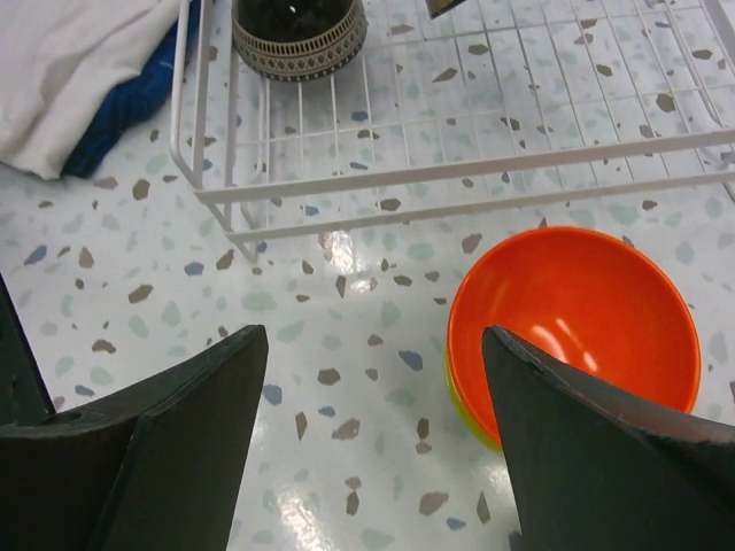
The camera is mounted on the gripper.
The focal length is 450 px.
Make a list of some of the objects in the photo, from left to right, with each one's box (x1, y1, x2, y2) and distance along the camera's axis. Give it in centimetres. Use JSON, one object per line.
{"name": "white wire rack", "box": [170, 0, 735, 262], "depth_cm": 40.4}
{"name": "black cup", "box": [232, 0, 368, 82], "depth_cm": 33.6}
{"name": "orange bowl", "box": [448, 227, 701, 445], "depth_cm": 22.8}

